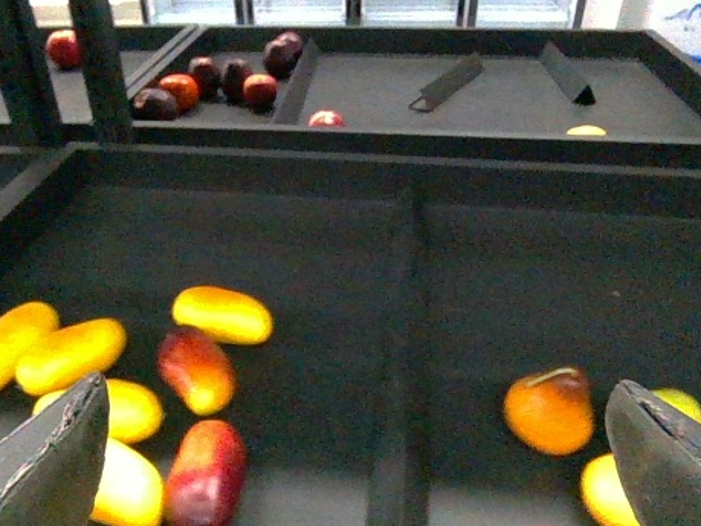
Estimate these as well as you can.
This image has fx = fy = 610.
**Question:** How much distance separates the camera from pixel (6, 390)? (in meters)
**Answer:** About 0.621 m.

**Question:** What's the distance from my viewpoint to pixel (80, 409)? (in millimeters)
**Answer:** Pixel (80, 409) sits about 86 mm away.

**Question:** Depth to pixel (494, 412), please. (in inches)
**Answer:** Roughly 24.3 in.

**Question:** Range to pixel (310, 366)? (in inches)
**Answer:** 26.2 in or so.

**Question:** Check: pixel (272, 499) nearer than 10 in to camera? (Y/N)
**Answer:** N

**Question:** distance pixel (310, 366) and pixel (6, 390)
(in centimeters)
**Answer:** Roughly 32.6 cm.

